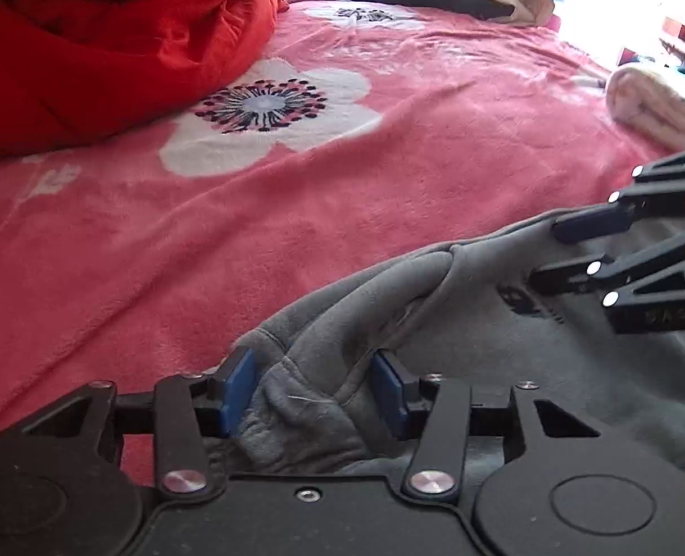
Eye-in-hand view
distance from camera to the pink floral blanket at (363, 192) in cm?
25.0cm
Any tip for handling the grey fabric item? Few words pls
Pinch a fold, lift slowly
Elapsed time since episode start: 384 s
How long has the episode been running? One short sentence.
The episode has been running for 384 s.
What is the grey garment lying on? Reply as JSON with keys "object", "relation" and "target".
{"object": "grey garment", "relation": "on", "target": "pink floral blanket"}
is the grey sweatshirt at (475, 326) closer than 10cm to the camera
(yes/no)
No
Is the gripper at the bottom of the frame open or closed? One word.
Open
